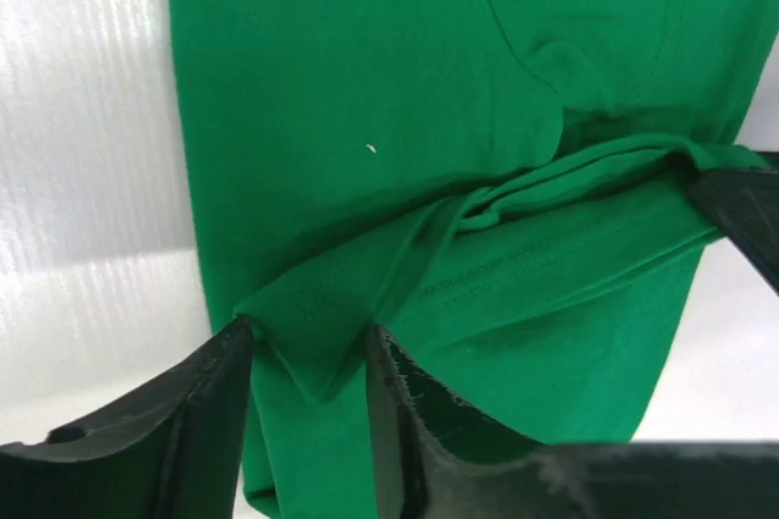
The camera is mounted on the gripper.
* **the green t-shirt at (349,131) left or right of hand:** Right.
* **fingertip advance needed to reach the green t-shirt at (349,131):** 4.8 centimeters.
